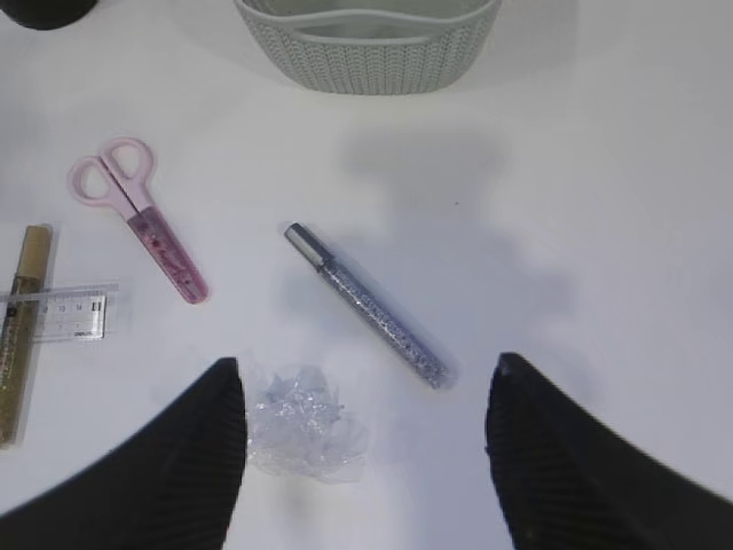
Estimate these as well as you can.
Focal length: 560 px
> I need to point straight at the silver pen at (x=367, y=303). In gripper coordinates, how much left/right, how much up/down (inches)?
0.2 in right, 3.4 in down
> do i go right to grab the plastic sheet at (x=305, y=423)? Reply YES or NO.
NO
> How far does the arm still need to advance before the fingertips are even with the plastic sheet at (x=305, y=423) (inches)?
Approx. 6.0 in
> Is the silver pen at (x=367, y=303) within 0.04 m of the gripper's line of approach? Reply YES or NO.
NO
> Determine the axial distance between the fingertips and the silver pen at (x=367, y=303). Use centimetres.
Approx. 18.3 cm
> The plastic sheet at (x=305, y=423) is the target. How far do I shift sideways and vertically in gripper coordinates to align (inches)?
1.2 in left, 5.8 in down
